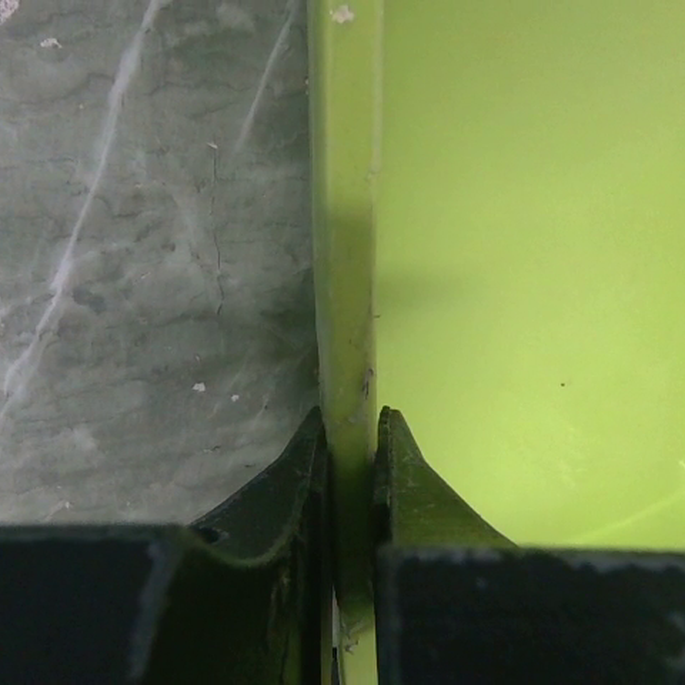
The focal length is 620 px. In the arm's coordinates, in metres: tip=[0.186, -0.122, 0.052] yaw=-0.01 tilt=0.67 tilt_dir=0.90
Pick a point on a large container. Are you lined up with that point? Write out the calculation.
Large container: pixel (657, 193)
Going straight down, the gripper lands at: (303, 351)
Offset right in the picture ≈ 0.122 m
Offset up in the picture ≈ 0.044 m
Picture right, in the arm's axes = (cos(yaw), sin(yaw)) = (cos(-0.01), sin(-0.01)) = (1.000, -0.010)
Picture up, in the arm's axes = (-sin(yaw), cos(yaw)) = (0.010, 1.000)
Move = offset right · picture right + offset up · picture up = 0.122 · (1.000, -0.010) + 0.044 · (0.010, 1.000) = (0.122, 0.043) m
Target = tip + move = (0.186, -0.122) + (0.122, 0.043) = (0.308, -0.079) m
Length of the move = √(0.122² + 0.043²) = 0.129 m
Lined up (within 0.02 m)? 0.129 ≥ 0.02, so no
